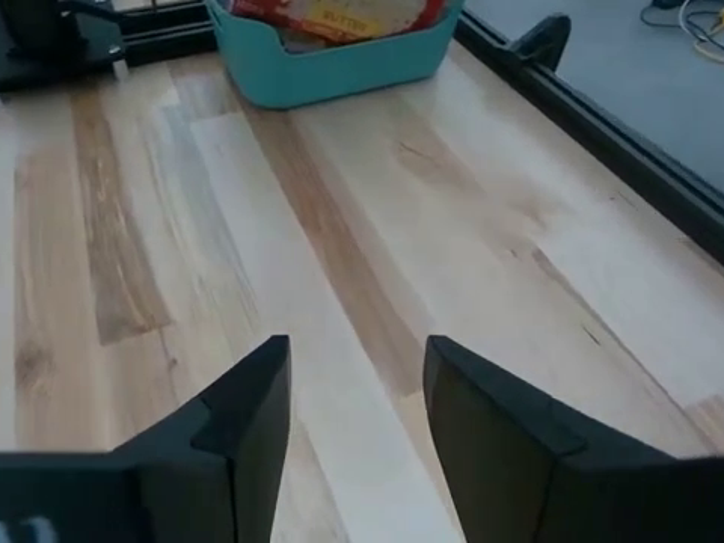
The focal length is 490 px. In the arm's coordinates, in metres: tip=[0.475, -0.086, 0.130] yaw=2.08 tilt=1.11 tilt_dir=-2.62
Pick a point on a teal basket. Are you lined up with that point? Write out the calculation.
Teal basket: at (284, 80)
Where the gripper would land if lowered straight down: (348, 529)
Offset right in the picture ≈ -0.035 m
Offset up in the picture ≈ 0.296 m
Picture right, in the arm's axes = (cos(yaw), sin(yaw)) = (cos(2.08), sin(2.08)) = (-0.487, 0.873)
Picture up, in the arm's axes = (-sin(yaw), cos(yaw)) = (-0.873, -0.487)
Move = offset right · picture right + offset up · picture up = -0.035 · (-0.487, 0.873) + 0.296 · (-0.873, -0.487) = (-0.241, -0.175) m
Goal = tip + move = (0.475, -0.086) + (-0.241, -0.175) = (0.234, -0.261) m
Length of the move = √((-0.241)² + (-0.175)²) = 0.298 m
Lined up (within 0.02 m)? 0.298 ≥ 0.02, so no
